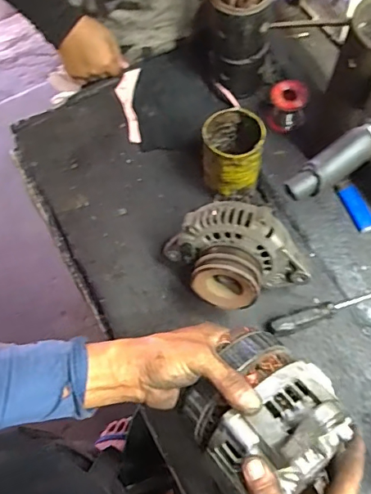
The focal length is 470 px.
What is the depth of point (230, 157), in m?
0.60
